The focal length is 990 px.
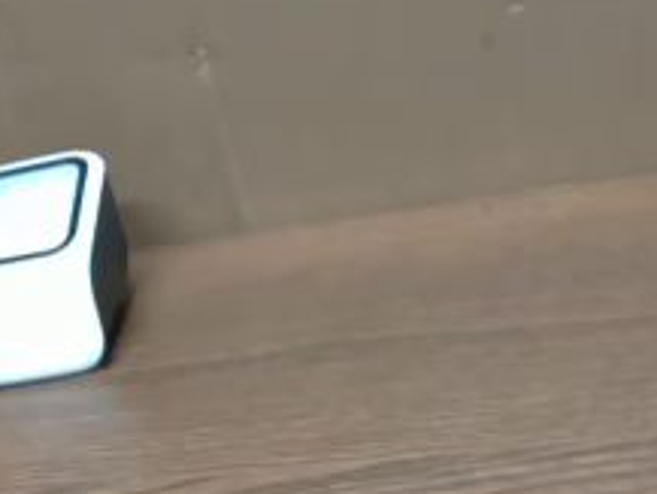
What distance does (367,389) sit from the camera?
18.13 inches

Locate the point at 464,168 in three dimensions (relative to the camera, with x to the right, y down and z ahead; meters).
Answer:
(0.084, -0.049, 0.622)

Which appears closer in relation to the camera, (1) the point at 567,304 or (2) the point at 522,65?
(1) the point at 567,304

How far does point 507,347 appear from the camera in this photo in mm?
469

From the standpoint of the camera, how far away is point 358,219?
25.13 inches

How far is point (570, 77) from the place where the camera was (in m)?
0.590

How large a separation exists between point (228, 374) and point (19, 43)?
10.91 inches

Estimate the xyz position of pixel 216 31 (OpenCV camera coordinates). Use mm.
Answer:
(-70, -133, 604)

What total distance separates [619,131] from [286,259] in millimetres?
215

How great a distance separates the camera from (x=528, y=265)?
0.536 metres

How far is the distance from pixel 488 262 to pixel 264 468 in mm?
192

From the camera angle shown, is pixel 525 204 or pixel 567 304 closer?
pixel 567 304

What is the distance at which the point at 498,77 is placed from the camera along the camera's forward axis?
595 millimetres

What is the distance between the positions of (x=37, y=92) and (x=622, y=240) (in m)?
0.377

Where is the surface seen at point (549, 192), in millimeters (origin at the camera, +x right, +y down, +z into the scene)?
(135, -34, 616)

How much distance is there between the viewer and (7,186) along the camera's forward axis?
575 millimetres

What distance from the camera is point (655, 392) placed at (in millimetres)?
415

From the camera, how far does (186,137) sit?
63.8 centimetres

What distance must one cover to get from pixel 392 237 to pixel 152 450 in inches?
8.57

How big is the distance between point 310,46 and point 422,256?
0.478 ft
